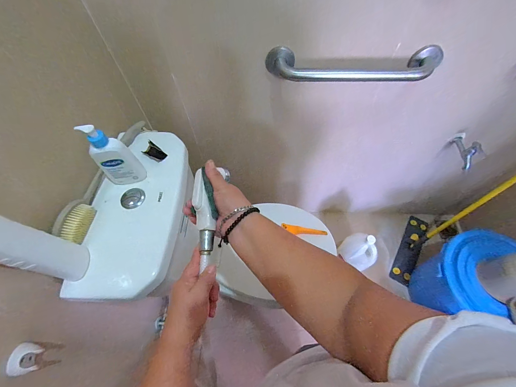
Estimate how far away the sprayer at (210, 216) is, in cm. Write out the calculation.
Endpoints: (222, 168), (202, 255)
Actual size ≈ 13.7 cm
Size in the image = √((222 - 202)² + (255 - 168)²) = 89 px
Focal length ≈ 250 px
Depth = focal length × actual size / size in the image = 250 × 13.7 / 89 = 38.5 cm
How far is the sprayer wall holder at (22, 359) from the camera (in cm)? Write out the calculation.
Endpoints: (6, 375), (44, 349)
Actual size ≈ 8.2 cm
Size in the image = √((44 - 6)² + (375 - 349)²) = 46 px
Depth = focal length × actual size / size in the image = 250 × 8.2 / 46 = 44.6 cm
